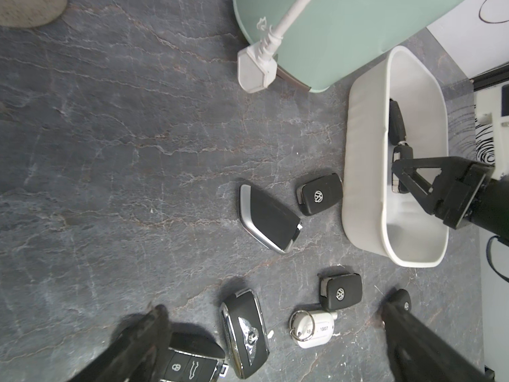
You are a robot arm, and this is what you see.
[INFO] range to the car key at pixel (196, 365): 161mm
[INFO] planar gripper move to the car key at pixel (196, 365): Left: 57mm and down: 91mm
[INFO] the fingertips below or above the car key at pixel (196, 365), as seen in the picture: Above
